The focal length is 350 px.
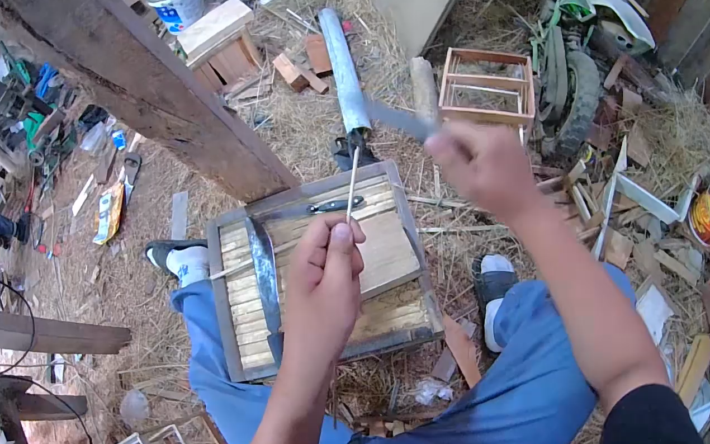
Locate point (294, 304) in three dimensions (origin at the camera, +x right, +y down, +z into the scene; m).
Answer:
(-0.050, 0.067, 0.274)

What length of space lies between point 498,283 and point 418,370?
1.010 ft

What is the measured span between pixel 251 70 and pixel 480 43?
3.016 ft

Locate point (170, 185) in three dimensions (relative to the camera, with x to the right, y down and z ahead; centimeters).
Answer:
(-74.0, -15.3, 122.6)

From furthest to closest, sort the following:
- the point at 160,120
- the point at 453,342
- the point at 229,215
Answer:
the point at 453,342 > the point at 229,215 > the point at 160,120

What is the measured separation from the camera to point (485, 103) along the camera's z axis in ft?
3.511

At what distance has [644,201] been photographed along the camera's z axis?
0.767 meters

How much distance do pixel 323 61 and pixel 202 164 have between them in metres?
0.928

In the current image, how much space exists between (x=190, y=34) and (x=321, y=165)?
0.792 meters

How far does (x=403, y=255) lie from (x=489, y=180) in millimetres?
255

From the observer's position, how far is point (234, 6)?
1.103m

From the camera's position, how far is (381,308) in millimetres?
568

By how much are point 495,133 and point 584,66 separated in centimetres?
73.6

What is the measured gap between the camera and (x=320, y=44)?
1.295 meters

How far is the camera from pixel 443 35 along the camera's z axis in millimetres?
1125

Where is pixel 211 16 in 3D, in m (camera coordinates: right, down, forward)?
(-0.593, -0.838, 1.123)

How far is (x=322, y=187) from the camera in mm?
662

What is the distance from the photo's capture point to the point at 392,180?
0.634m

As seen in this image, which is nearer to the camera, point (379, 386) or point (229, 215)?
point (229, 215)

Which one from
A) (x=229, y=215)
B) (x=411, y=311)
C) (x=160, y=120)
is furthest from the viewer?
(x=229, y=215)

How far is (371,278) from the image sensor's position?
0.527 meters

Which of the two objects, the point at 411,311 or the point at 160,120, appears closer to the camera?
the point at 160,120
